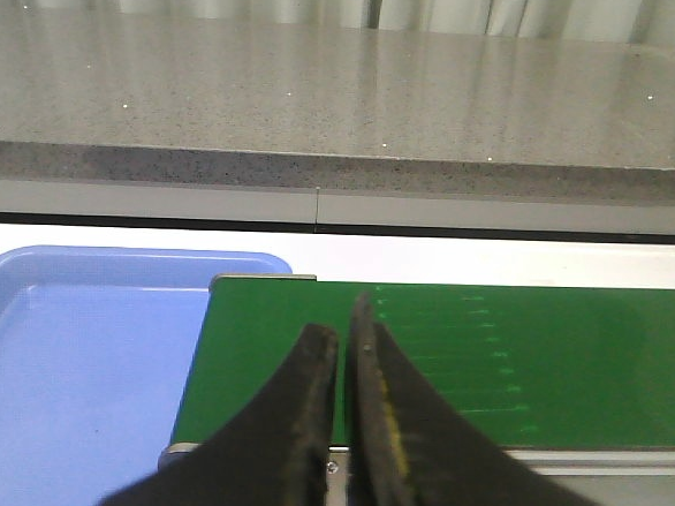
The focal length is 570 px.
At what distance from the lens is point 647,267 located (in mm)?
598

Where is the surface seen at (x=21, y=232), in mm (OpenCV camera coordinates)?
(-326, -22, 595)

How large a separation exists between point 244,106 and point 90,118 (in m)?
0.168

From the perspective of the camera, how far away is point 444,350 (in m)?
0.375

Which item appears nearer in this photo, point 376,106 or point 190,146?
point 190,146

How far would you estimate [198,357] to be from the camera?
0.362 m

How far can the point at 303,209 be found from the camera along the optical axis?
609mm

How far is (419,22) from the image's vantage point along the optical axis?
1.030 metres

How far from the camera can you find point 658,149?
624 millimetres

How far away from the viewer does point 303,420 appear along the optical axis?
0.075m

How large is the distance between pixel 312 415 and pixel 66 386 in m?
0.404

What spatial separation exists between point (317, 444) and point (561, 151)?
23.90 inches

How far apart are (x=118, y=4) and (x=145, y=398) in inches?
33.66

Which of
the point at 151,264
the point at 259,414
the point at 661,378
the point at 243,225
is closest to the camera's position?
the point at 259,414

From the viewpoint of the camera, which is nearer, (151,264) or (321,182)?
(151,264)

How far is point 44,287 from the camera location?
514 mm

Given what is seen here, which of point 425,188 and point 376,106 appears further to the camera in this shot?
point 376,106

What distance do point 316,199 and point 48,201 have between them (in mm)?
277

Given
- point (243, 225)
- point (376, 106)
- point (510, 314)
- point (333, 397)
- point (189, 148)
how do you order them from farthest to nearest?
1. point (376, 106)
2. point (243, 225)
3. point (189, 148)
4. point (510, 314)
5. point (333, 397)

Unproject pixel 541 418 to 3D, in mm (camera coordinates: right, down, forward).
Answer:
(118, 96, 332)

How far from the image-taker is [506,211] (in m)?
0.612

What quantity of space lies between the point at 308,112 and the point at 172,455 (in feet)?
1.499

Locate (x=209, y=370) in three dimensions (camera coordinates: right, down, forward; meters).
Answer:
(-0.078, 0.072, 0.352)
